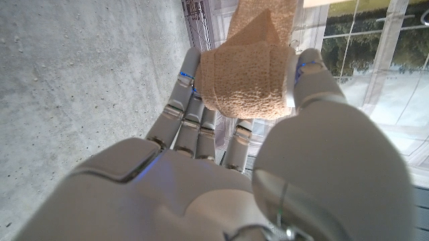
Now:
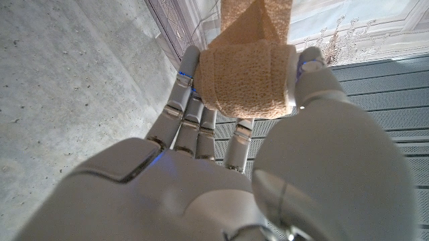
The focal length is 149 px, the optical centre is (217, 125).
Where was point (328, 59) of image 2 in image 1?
hidden
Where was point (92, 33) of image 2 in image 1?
[156, 98]
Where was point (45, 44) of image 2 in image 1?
[128, 105]
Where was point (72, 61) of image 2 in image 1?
[137, 117]
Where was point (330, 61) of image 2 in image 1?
hidden
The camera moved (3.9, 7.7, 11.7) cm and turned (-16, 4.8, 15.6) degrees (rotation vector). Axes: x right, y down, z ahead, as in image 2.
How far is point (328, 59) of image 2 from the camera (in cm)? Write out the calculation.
Match in image 1: hidden, so can't triangulate
Depth by eye: about 68.2 cm
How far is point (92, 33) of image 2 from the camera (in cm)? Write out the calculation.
Match in image 1: (156, 98)
Lens distortion: small, but non-square pixels can throw off triangulation
Depth by eye: about 50.5 cm
